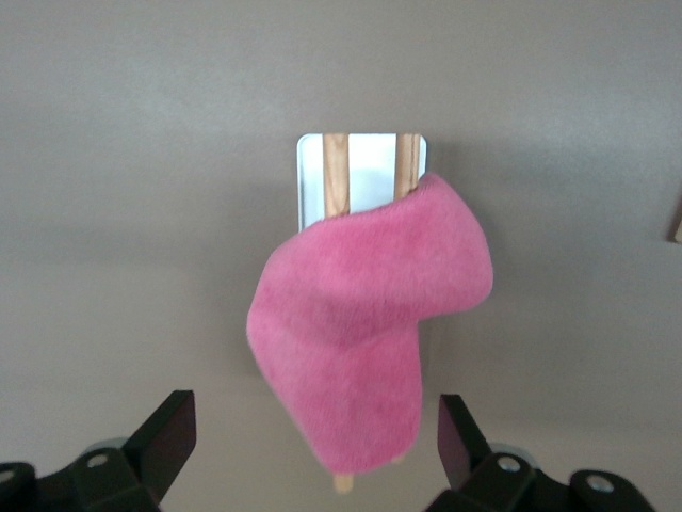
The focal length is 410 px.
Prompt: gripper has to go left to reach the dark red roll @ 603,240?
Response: This image doesn't seem to have a dark red roll in it.

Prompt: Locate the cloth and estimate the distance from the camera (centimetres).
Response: 373,320, 24.8 centimeters

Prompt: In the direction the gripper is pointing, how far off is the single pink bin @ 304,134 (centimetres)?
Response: I'd need a view that shows the single pink bin, and this one doesn't.

